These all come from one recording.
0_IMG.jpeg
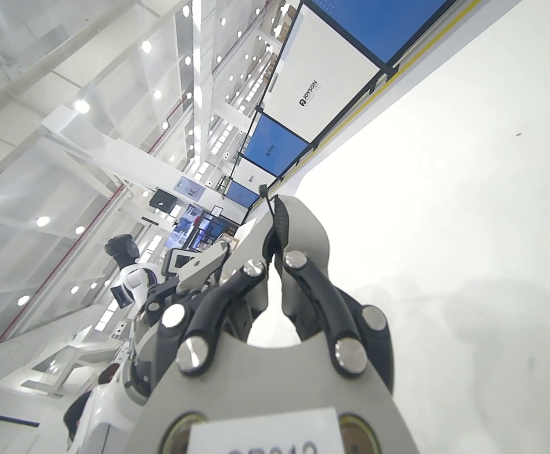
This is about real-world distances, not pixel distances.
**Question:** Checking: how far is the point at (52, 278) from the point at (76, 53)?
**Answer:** Around 3.93 metres

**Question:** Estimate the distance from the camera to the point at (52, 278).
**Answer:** Around 4.28 metres

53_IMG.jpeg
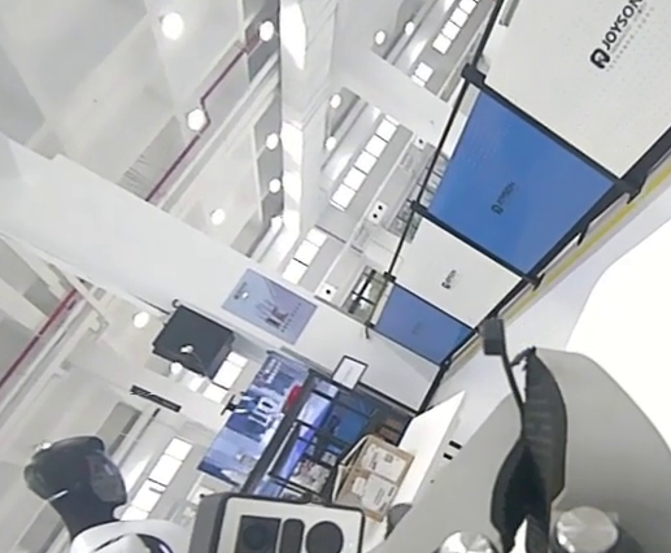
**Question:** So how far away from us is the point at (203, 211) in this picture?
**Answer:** Around 6.15 metres

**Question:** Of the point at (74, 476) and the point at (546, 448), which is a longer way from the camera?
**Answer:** The point at (74, 476)

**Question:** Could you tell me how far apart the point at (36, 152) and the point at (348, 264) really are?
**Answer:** Around 2.31 metres

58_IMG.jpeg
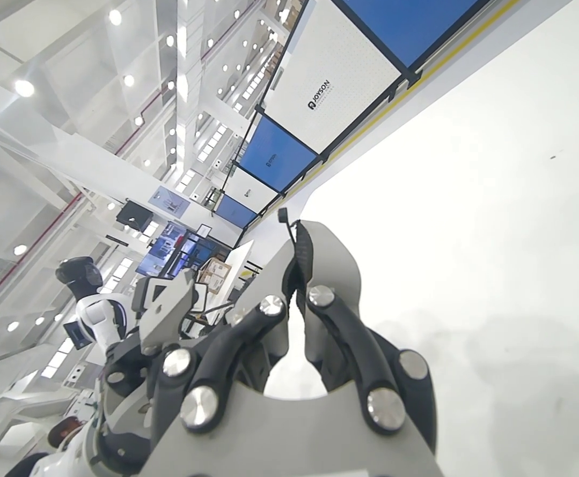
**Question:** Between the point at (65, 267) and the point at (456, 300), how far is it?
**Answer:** Around 1.76 metres

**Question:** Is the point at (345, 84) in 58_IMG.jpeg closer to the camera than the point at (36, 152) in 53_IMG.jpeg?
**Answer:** Yes

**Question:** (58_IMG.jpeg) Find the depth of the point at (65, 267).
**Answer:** Around 1.39 metres

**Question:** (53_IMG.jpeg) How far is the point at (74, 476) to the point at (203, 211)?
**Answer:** Around 4.66 metres

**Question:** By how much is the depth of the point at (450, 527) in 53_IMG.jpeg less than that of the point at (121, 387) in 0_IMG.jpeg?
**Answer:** 0.13 metres

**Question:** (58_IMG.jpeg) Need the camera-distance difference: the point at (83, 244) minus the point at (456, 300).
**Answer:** Around 4.82 metres

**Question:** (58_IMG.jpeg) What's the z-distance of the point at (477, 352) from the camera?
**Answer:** Around 0.16 metres

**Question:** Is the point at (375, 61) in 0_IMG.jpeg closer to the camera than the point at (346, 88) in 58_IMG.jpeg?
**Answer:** Yes

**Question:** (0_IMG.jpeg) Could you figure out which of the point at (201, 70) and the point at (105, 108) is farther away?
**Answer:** The point at (201, 70)

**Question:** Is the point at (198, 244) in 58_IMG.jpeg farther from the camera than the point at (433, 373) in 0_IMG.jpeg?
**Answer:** Yes

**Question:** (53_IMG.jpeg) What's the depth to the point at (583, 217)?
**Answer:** Around 3.15 metres

